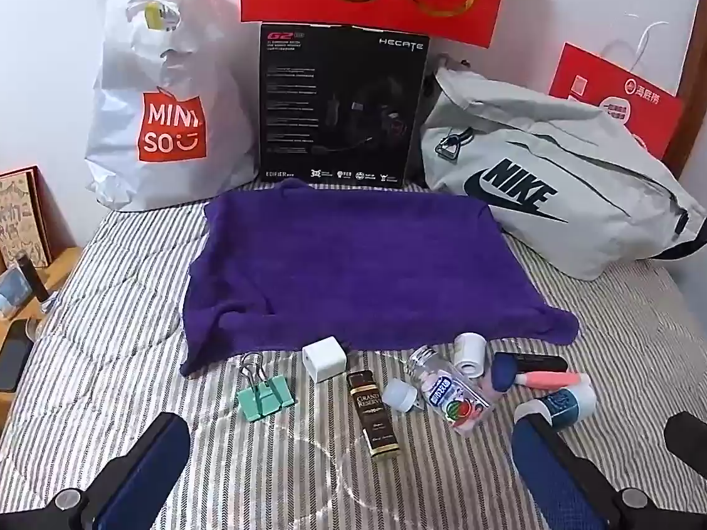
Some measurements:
Sweeping the blue-and-white tube closer to the green binder clip: fingers go on which side of the blue-and-white tube, right or left, in the camera view?
[a] left [b] right
[b] right
Looking through the back of a transparency of this image, is the blue-and-white tube on the left or right of the white cube charger?
[a] left [b] right
[a] left
A point one quarter of the way from the brown sachet at (x=375, y=416) toward the green binder clip lies on which side of the brown sachet at (x=375, y=416), left or right?
[a] right [b] left
[b] left
To centre the grey Nike bag at (x=553, y=185), which direction would be counterproductive to pan, left or right?
[a] right [b] left
[b] left
